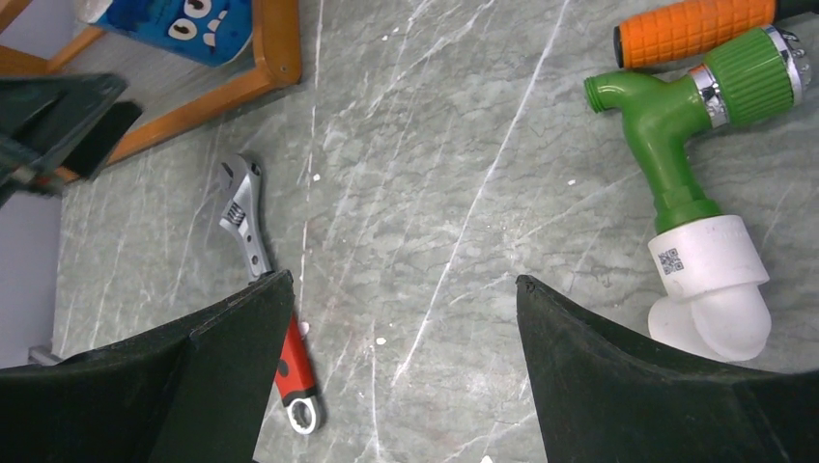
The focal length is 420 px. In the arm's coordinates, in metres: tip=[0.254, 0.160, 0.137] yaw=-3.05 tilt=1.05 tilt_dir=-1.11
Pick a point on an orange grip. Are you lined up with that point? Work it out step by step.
Orange grip: at (678, 31)
Going straight down, the gripper lands at: (520, 273)
Offset right in the picture ≈ 0.089 m
Offset up in the picture ≈ 0.115 m
Picture right, in the arm's axes = (cos(yaw), sin(yaw)) = (cos(-3.05), sin(-3.05)) = (-0.996, -0.091)
Picture up, in the arm's axes = (-sin(yaw), cos(yaw)) = (0.091, -0.996)
Move = offset right * picture right + offset up * picture up = 0.089 * (-0.996, -0.091) + 0.115 * (0.091, -0.996) = (-0.078, -0.123) m
New position = tip + move = (0.254, 0.160) + (-0.078, -0.123) = (0.176, 0.037) m
Distance to move = sqrt((-0.078)^2 + (-0.123)^2) = 0.146 m
Lined up (within 0.02 m)? 0.146 >= 0.02, so no
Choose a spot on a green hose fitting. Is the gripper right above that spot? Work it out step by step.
Green hose fitting: at (748, 81)
Going straight down, the gripper lands at: (520, 273)
Offset right in the picture ≈ 0.113 m
Offset up in the picture ≈ 0.082 m
Picture right, in the arm's axes = (cos(yaw), sin(yaw)) = (cos(-3.05), sin(-3.05)) = (-0.996, -0.091)
Picture up, in the arm's axes = (-sin(yaw), cos(yaw)) = (0.091, -0.996)
Move = offset right * picture right + offset up * picture up = 0.113 * (-0.996, -0.091) + 0.082 * (0.091, -0.996) = (-0.105, -0.092) m
New position = tip + move = (0.254, 0.160) + (-0.105, -0.092) = (0.149, 0.068) m
Distance to move = sqrt((-0.105)^2 + (-0.092)^2) = 0.140 m
Lined up (within 0.02 m)? 0.140 >= 0.02, so no
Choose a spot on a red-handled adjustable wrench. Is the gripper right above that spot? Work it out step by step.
Red-handled adjustable wrench: at (240, 173)
Going straight down, the gripper lands at: (520, 273)
Offset right in the picture ≈ -0.248 m
Offset up in the picture ≈ 0.087 m
Picture right, in the arm's axes = (cos(yaw), sin(yaw)) = (cos(-3.05), sin(-3.05)) = (-0.996, -0.091)
Picture up, in the arm's axes = (-sin(yaw), cos(yaw)) = (0.091, -0.996)
Move = offset right * picture right + offset up * picture up = -0.248 * (-0.996, -0.091) + 0.087 * (0.091, -0.996) = (0.255, -0.064) m
New position = tip + move = (0.254, 0.160) + (0.255, -0.064) = (0.509, 0.096) m
Distance to move = sqrt(0.255^2 + (-0.064)^2) = 0.263 m
Lined up (within 0.02 m)? 0.263 >= 0.02, so no
